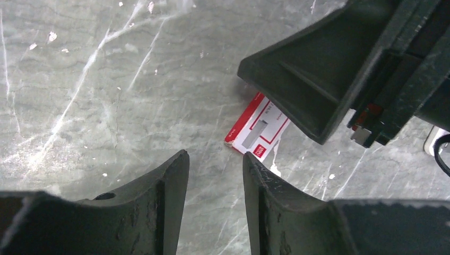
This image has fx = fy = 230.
**Question:** Quick one: lateral offset from the jaws to the box at pixel [260, 128]?
**Answer:** Right: 37 mm.

**Question:** How much does the wrist need to advance for the fingertips to be even with the box at pixel [260, 128]?
**Answer:** 46 mm.

